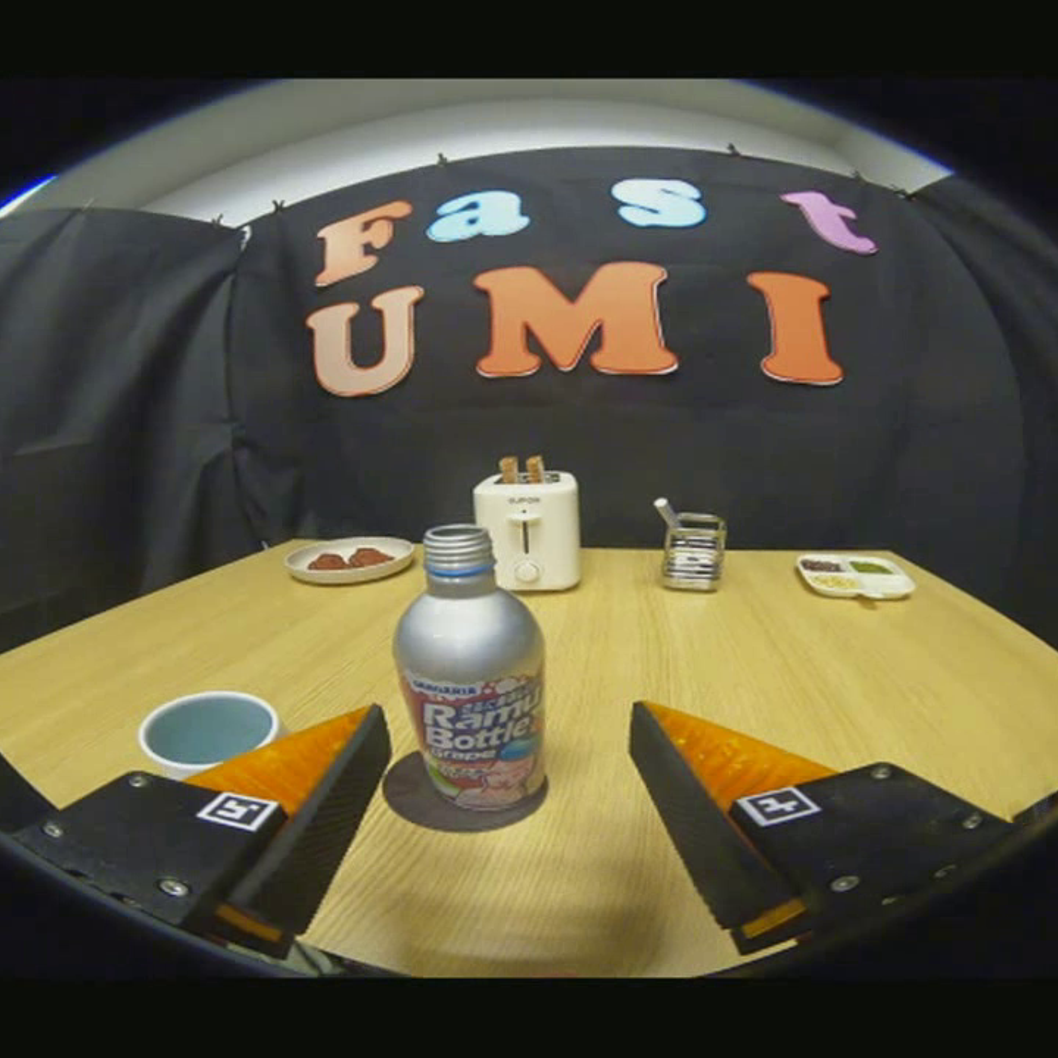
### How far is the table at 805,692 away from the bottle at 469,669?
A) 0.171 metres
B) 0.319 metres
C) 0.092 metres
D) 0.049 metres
B

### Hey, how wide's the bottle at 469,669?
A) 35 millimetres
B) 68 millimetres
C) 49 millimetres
B

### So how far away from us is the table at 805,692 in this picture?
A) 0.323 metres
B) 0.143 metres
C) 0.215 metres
A

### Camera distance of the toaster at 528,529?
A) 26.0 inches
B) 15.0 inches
A

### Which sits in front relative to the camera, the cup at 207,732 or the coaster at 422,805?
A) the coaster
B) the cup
B

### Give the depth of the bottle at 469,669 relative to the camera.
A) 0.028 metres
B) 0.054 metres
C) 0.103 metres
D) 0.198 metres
D

